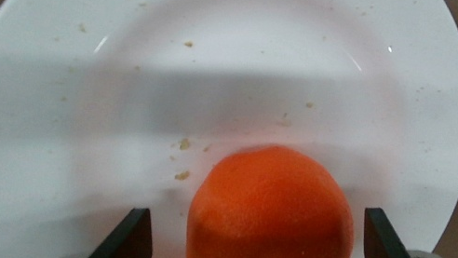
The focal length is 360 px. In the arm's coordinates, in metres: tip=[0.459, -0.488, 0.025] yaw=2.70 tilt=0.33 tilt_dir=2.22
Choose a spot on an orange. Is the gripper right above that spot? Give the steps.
Orange: pixel (271, 220)
Spot straight below the gripper: (258, 215)
Error right in the image: about 0.000 m
Error up in the image: about 0.014 m
Image right, in the arm's axes = (cos(yaw), sin(yaw)) = (cos(2.70), sin(2.70)) = (-0.904, 0.427)
Image up, in the arm's axes = (-sin(yaw), cos(yaw)) = (-0.427, -0.904)
Move = error right * image right + error up * image up = 0.000 * (-0.904, 0.427) + 0.014 * (-0.427, -0.904) = (-0.006, -0.013) m
New position = tip + move = (0.459, -0.488) + (-0.006, -0.013) = (0.453, -0.501) m
Distance to move = sqrt((-0.006)^2 + (-0.013)^2) = 0.014 m
Lined up (within 0.02 m)? 0.014 < 0.02, so yes
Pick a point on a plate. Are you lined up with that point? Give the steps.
Plate: pixel (213, 23)
Spot straight below the gripper: (258, 215)
Error right in the image: about -0.011 m
Error up in the image: about 0.086 m
Image right, in the arm's axes = (cos(yaw), sin(yaw)) = (cos(2.70), sin(2.70)) = (-0.904, 0.427)
Image up, in the arm's axes = (-sin(yaw), cos(yaw)) = (-0.427, -0.904)
Move = error right * image right + error up * image up = -0.011 * (-0.904, 0.427) + 0.086 * (-0.427, -0.904) = (-0.027, -0.082) m
New position = tip + move = (0.459, -0.488) + (-0.027, -0.082) = (0.432, -0.570) m
Distance to move = sqrt((-0.027)^2 + (-0.082)^2) = 0.086 m
Lined up (within 0.02 m)? 0.086 >= 0.02, so no
